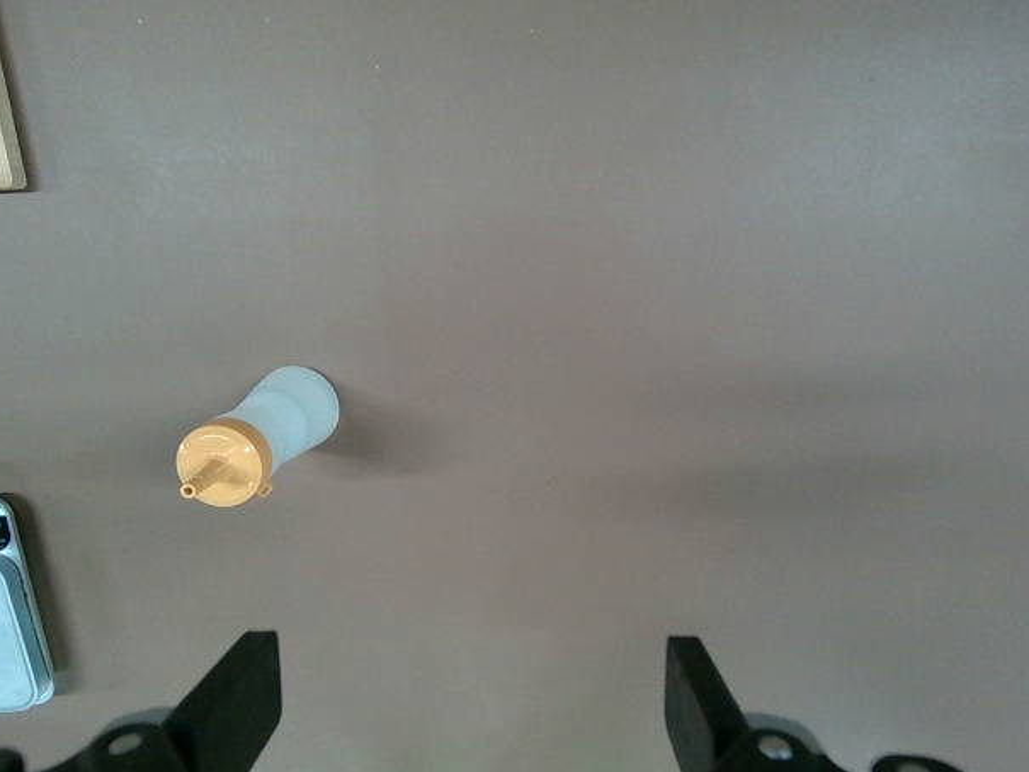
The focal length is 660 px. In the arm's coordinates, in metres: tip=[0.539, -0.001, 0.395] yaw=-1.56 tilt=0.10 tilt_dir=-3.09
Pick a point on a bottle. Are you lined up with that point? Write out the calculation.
Bottle: pixel (228, 459)
Where the gripper would land: (501, 380)
Gap right in the picture: about -0.163 m
Gap up in the picture: about -0.019 m
Picture right, in the arm's axes = (cos(yaw), sin(yaw)) = (cos(-1.56), sin(-1.56)) = (0.011, -1.000)
Picture up, in the arm's axes = (-sin(yaw), cos(yaw)) = (1.000, 0.011)
Move = gap right * picture right + gap up * picture up = -0.163 * (0.011, -1.000) + (-0.019) * (1.000, 0.011) = (-0.021, 0.163) m
New position = tip + move = (0.539, -0.001) + (-0.021, 0.163) = (0.518, 0.162) m
Length of the move = sqrt((-0.021)^2 + 0.163^2) = 0.164 m
Lined up (within 0.02 m)? 0.164 >= 0.02, so no
